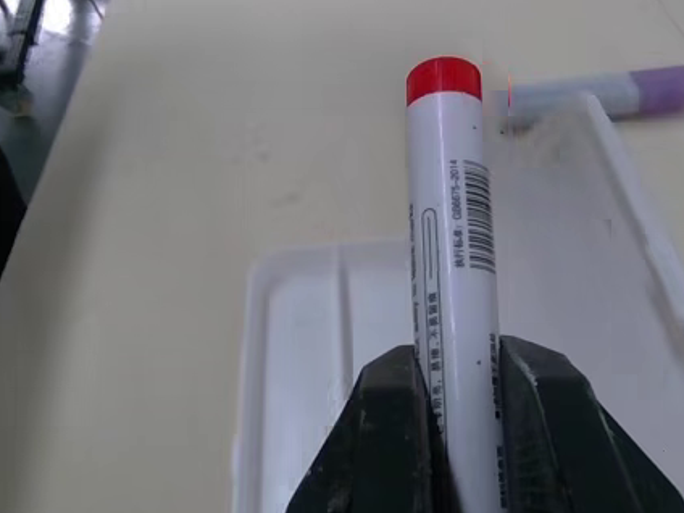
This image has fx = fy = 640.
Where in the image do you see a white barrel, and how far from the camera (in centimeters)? (x=449, y=257), 9.8cm
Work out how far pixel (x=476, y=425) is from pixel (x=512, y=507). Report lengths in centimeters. 1.2cm.
